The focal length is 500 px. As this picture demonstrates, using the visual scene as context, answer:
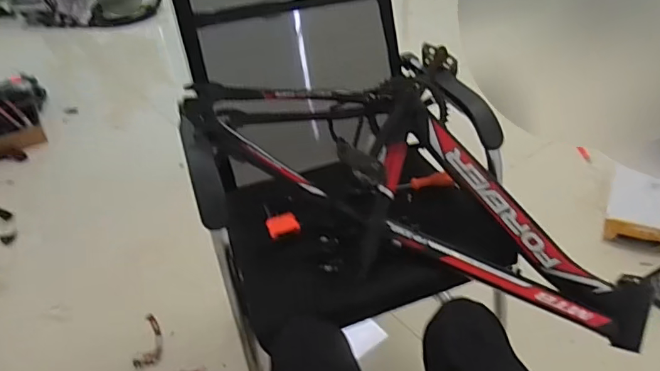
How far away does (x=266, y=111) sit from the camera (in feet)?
3.30

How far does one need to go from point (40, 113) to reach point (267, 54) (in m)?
1.64

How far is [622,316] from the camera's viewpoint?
0.80 metres

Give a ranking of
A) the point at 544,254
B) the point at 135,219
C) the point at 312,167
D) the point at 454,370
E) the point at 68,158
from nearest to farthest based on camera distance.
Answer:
the point at 454,370, the point at 544,254, the point at 312,167, the point at 135,219, the point at 68,158

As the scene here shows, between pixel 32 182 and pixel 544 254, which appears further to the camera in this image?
pixel 32 182

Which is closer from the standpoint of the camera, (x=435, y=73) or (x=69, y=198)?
(x=435, y=73)

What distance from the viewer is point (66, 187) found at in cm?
196.5

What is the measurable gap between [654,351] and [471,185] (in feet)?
2.33

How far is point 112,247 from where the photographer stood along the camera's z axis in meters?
1.72

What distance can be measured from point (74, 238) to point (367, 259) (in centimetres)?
129.6

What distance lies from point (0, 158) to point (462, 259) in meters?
2.12

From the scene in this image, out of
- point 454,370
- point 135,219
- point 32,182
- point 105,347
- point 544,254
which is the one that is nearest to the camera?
point 454,370

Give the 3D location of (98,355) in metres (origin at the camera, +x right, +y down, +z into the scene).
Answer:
(-0.587, 0.433, 1.329)

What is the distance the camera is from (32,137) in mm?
2282

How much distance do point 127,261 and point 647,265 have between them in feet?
5.14

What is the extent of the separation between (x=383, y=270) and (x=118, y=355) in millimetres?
833

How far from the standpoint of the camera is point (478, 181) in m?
0.85

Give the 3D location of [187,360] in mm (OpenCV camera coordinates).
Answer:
(-354, 440, 1294)

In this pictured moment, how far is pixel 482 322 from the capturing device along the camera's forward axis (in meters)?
0.67

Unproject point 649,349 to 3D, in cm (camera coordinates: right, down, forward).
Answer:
(75.3, 38.6, 113.6)

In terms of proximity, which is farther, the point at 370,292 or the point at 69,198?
the point at 69,198

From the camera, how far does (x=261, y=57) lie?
4.203 ft

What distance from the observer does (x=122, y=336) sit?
4.503 feet
